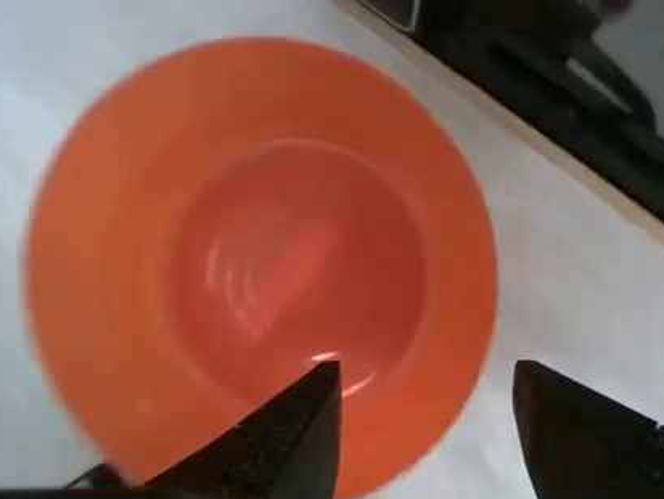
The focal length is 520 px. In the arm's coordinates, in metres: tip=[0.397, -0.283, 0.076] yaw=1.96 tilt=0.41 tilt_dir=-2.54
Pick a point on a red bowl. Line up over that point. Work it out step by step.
Red bowl: pixel (264, 256)
Where the gripper would land: (429, 357)
Error right in the image ~ -0.060 m
Error up in the image ~ 0.038 m
Image right, in the arm's axes = (cos(yaw), sin(yaw)) = (cos(1.96), sin(1.96)) = (-0.379, 0.925)
Image up, in the arm's axes = (-sin(yaw), cos(yaw)) = (-0.925, -0.379)
Move = error right * image right + error up * image up = -0.060 * (-0.379, 0.925) + 0.038 * (-0.925, -0.379) = (-0.012, -0.070) m
New position = tip + move = (0.397, -0.283) + (-0.012, -0.070) = (0.385, -0.353) m
Length of the move = sqrt((-0.012)**2 + (-0.070)**2) = 0.071 m
Already lined up (within 0.02 m)? 0.071 >= 0.02, so no
